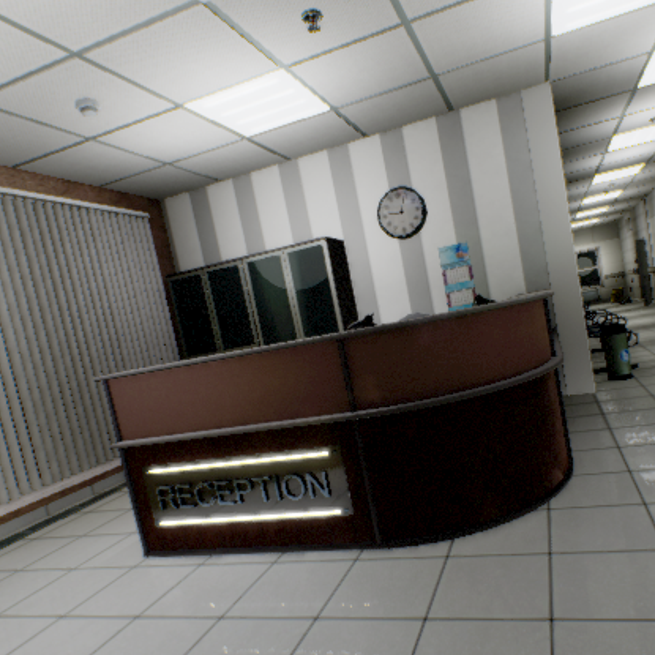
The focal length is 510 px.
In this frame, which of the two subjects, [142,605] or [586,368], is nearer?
[142,605]

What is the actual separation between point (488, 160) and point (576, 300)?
71.2 inches

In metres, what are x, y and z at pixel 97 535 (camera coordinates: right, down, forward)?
(-1.74, 1.61, 4.04)

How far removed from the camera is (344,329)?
18.9ft

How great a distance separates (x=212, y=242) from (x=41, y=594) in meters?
4.69

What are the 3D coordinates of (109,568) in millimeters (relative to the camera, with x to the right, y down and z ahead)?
(-1353, 1538, 3305)

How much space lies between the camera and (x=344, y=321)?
579 centimetres

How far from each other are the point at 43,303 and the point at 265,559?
3.69m

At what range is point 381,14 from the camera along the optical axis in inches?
143

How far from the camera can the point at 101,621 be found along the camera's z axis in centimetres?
263

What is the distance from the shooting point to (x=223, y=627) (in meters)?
2.29

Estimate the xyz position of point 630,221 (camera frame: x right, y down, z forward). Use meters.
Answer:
(11.09, -3.86, 17.43)

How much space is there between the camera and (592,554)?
211cm

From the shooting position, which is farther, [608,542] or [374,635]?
[608,542]

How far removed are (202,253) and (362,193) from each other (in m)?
2.34

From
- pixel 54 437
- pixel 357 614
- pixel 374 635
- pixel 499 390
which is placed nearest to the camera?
pixel 374 635

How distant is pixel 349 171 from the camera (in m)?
6.14

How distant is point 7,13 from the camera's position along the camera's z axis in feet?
10.6

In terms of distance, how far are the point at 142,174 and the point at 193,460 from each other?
4.10 meters

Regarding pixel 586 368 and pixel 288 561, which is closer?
pixel 288 561

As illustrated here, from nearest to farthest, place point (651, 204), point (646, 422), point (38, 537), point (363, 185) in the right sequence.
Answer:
point (646, 422)
point (38, 537)
point (363, 185)
point (651, 204)

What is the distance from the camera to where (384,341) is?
8.56 feet

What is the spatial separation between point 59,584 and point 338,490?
6.23 ft
